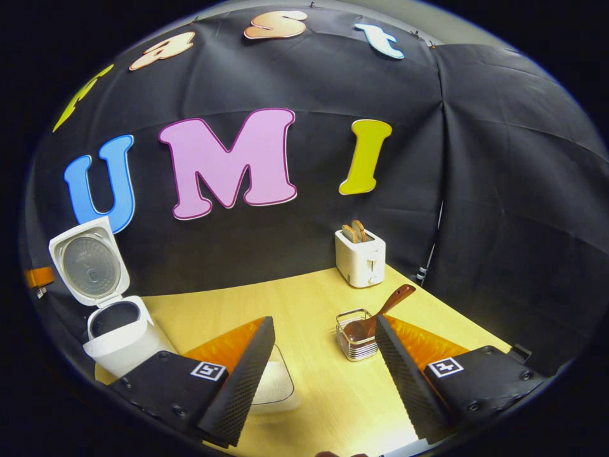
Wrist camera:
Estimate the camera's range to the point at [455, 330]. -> Its depth is about 35.8 cm.
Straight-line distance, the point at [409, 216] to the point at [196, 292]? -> Approximately 88.5 cm.
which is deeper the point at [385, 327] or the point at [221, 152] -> The point at [221, 152] is farther.
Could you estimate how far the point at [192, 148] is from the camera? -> That's 41.8 cm.
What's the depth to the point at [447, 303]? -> 67.1 cm.
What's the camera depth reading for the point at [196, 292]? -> Approximately 65.1 cm.
